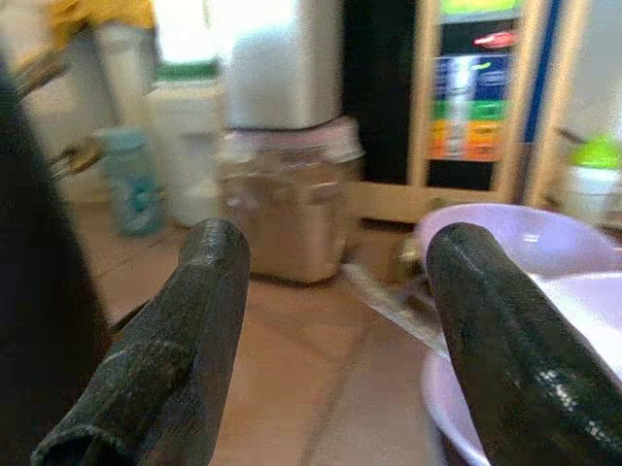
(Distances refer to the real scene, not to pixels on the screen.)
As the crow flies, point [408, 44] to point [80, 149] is 32.9 cm.
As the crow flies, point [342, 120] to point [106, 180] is 29.2 cm.
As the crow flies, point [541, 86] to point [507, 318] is 36.7 cm.
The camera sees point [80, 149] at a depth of 36.4 cm.
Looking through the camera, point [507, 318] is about 6.5 cm away.
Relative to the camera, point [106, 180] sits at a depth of 46.1 cm.
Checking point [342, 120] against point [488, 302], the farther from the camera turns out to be point [342, 120].
